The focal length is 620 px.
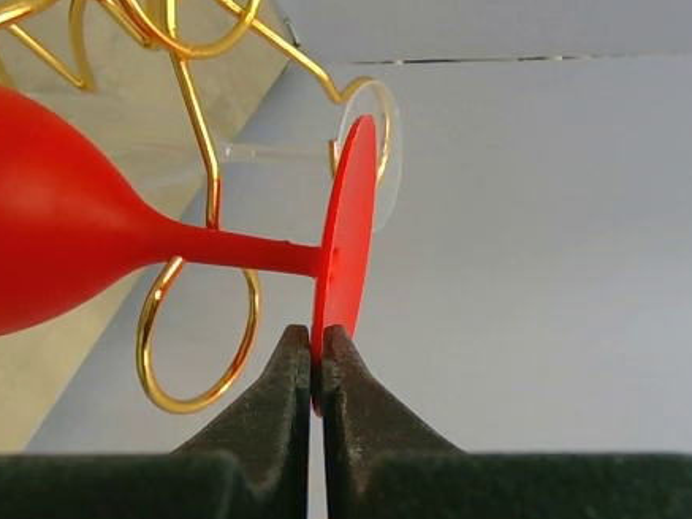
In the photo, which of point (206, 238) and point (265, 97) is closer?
point (206, 238)

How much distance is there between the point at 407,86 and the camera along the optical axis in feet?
2.262

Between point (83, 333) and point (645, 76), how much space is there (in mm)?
559

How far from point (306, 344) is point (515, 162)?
0.485m

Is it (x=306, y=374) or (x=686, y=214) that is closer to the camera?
(x=306, y=374)

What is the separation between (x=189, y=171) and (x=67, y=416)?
0.813ft

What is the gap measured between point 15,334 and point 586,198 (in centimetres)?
46.4

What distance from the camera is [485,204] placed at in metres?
0.547

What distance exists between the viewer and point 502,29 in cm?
64.2

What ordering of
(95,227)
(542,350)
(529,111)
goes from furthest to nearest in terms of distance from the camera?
(529,111) > (542,350) > (95,227)

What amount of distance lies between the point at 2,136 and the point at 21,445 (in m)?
0.409

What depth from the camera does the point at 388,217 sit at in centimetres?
56.1

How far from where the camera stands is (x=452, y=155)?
598 millimetres

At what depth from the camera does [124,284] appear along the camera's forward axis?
54.4cm

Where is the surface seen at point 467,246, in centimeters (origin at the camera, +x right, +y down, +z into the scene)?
(10.1, -1.1, 52.3)

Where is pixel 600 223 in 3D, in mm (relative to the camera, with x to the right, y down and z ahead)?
(203, -28, 502)

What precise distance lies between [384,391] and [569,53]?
0.624m

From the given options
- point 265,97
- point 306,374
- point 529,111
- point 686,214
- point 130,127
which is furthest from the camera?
point 265,97

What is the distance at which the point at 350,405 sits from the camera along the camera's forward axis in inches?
3.62

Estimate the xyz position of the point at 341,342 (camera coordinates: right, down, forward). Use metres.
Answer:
(-0.001, 0.017, 0.124)

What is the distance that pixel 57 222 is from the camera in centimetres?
14.0

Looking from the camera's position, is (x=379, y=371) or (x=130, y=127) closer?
(x=379, y=371)

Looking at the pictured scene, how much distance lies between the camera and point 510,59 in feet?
2.188
